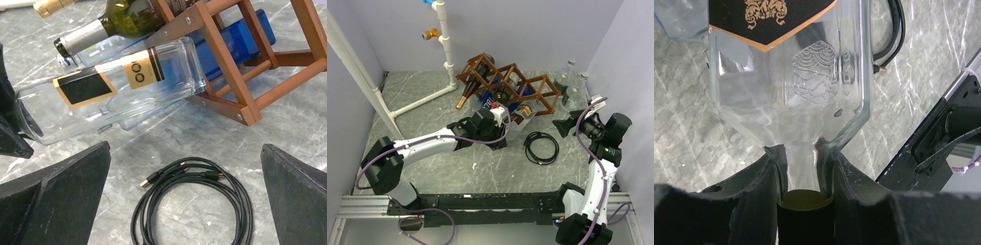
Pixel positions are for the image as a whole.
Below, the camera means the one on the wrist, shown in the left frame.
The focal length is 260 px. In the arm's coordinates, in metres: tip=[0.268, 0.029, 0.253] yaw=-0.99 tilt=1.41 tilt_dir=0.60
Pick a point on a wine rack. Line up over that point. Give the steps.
Wine rack: pixel (220, 57)
Where the gripper would land: (213, 219)
Gap right in the image ~ 0.024 m
Gap up in the image ~ 0.112 m
Image right, in the arm's axes = (cos(yaw), sin(yaw)) = (cos(-0.99), sin(-0.99)) = (0.549, -0.836)
Image up, in the arm's axes = (-sin(yaw), cos(yaw)) = (0.836, 0.549)
Move = gap right * image right + gap up * image up = 0.024 * (0.549, -0.836) + 0.112 * (0.836, 0.549) = (0.107, 0.041) m
Target = tip + move = (0.268, 0.029) + (0.107, 0.041) = (0.375, 0.070) m
Distance to move = sqrt(0.107**2 + 0.041**2) = 0.115 m
Lined up already (within 0.02 m)? 0.115 >= 0.02, so no
